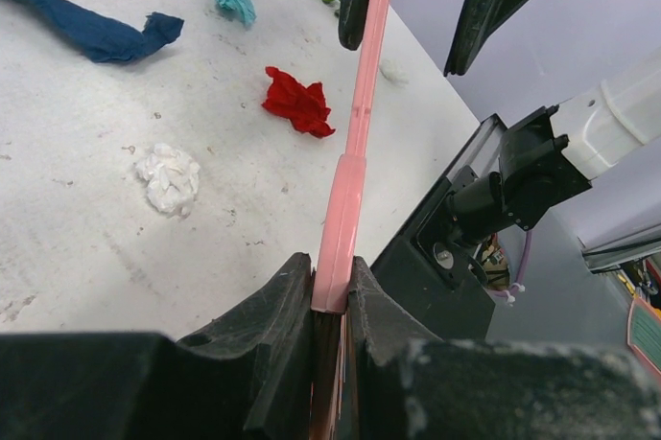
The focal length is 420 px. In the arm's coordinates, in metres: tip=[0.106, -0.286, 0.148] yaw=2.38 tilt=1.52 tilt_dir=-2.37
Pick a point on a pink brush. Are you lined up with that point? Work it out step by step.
Pink brush: pixel (333, 272)
Going straight down, the gripper lands at: (184, 351)
Offset right in the picture ≈ -0.014 m (as if seen from straight overhead; perspective puts the point's pixel right of the landing spot)
Offset up in the picture ≈ -0.017 m (as if seen from straight overhead; perspective puts the point's pixel above the landing spot)
Picture right, in the arm's axes = (cos(yaw), sin(yaw)) = (cos(2.38), sin(2.38)) = (-0.724, 0.690)
Picture up, in the arm's axes = (-sin(yaw), cos(yaw)) = (-0.690, -0.724)
Move = offset right · picture right + offset up · picture up = -0.014 · (-0.724, 0.690) + (-0.017) · (-0.690, -0.724) = (0.022, 0.003) m
Goal = tip + move = (0.106, -0.286) + (0.022, 0.003) = (0.128, -0.283) m
Length of the move = √(0.022² + 0.003²) = 0.022 m
Lined up (within 0.02 m)? 0.022 ≥ 0.02, so no
